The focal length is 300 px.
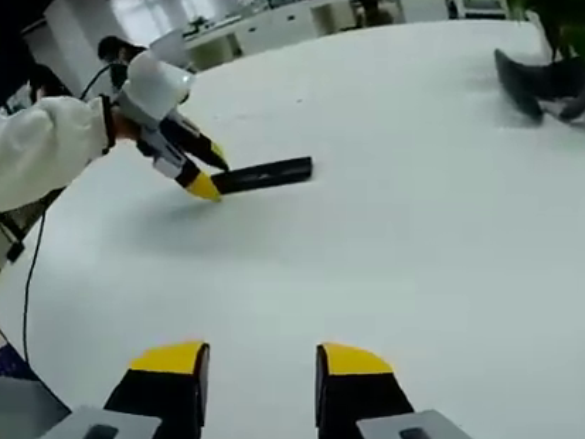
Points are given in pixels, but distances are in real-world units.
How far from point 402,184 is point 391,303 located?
140 mm

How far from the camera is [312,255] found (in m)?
0.280

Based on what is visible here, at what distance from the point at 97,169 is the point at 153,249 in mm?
518

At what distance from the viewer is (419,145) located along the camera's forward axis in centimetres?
34.4

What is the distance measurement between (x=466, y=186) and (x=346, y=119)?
22.7 centimetres

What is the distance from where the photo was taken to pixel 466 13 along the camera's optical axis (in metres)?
1.613

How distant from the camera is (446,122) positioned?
14.13 inches

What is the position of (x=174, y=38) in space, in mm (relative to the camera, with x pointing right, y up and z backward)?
(-861, 1367, -1836)

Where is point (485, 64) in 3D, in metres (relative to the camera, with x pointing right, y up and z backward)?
(0.399, 0.298, -0.452)

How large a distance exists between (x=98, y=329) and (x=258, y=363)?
20.9 cm

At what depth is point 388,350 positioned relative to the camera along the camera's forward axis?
7.67 inches

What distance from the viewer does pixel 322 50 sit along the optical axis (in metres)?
0.787

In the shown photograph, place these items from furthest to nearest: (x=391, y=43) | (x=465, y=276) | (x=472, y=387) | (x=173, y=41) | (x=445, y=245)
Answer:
(x=173, y=41), (x=391, y=43), (x=445, y=245), (x=465, y=276), (x=472, y=387)

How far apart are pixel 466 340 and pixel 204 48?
3.656 metres

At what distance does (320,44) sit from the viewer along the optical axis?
84.8 centimetres

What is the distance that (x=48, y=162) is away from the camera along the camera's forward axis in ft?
0.818

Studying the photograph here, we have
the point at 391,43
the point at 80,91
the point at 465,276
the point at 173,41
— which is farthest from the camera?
the point at 80,91

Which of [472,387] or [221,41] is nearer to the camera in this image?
[472,387]

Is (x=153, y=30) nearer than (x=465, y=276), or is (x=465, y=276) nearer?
(x=465, y=276)

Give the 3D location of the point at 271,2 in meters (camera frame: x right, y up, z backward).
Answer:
(-0.239, 3.374, -3.764)

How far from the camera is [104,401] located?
21.0 cm

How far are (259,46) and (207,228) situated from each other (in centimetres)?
249.0

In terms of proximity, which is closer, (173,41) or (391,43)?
(391,43)
